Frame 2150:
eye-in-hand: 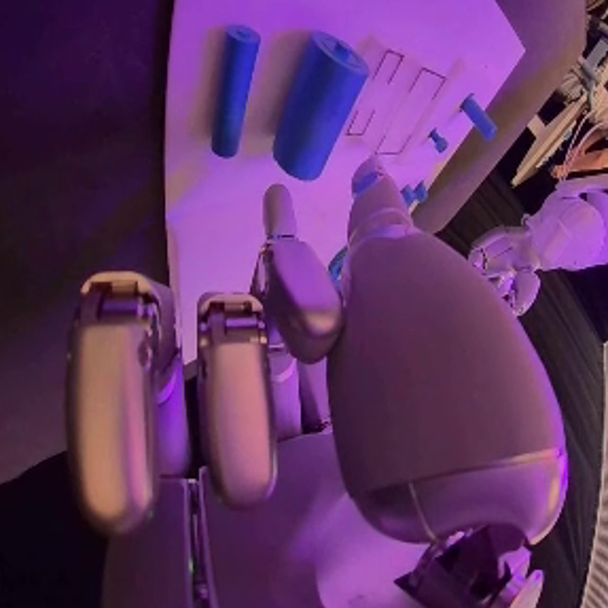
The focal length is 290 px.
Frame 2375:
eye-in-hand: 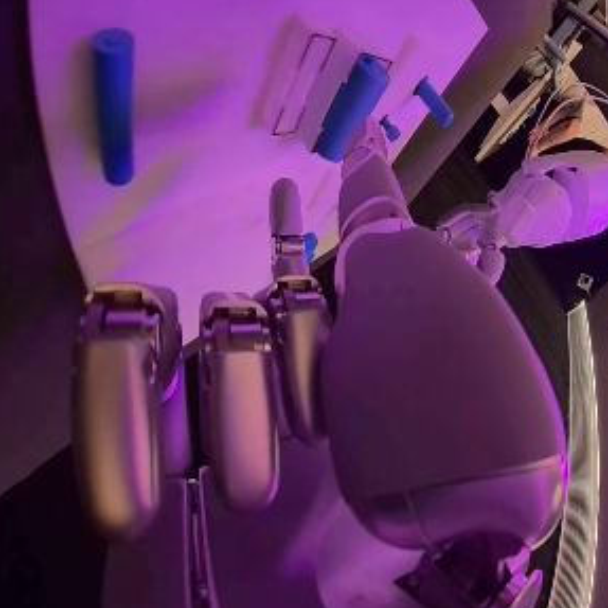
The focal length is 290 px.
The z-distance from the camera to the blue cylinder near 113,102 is 75 millimeters.
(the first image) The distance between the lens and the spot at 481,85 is 231 millimeters.
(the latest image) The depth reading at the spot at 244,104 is 136 millimeters.
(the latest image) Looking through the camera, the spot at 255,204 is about 223 millimeters away.
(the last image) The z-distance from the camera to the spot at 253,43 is 109 millimeters.
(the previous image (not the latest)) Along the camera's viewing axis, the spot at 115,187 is 126 millimeters out.
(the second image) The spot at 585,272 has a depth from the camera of 1944 millimeters.
